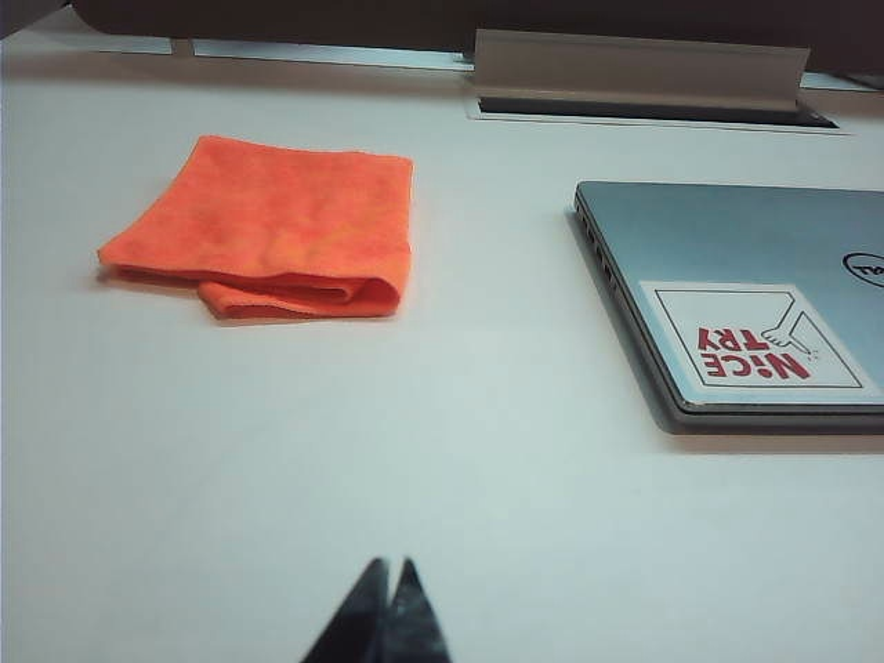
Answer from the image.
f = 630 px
Question: Imagine showing someone this image flipped left-to-right; which object would they see farther left, the laptop or the rag?
Answer: the laptop

Question: To come at the rag from its side facing the gripper, should you approach it from its left or right, in the camera's view?
Answer: right

Question: Is the gripper's horizontal pixel coordinate smaller or larger than the laptop's, when x is measured from the right edge of the camera image?
Answer: larger

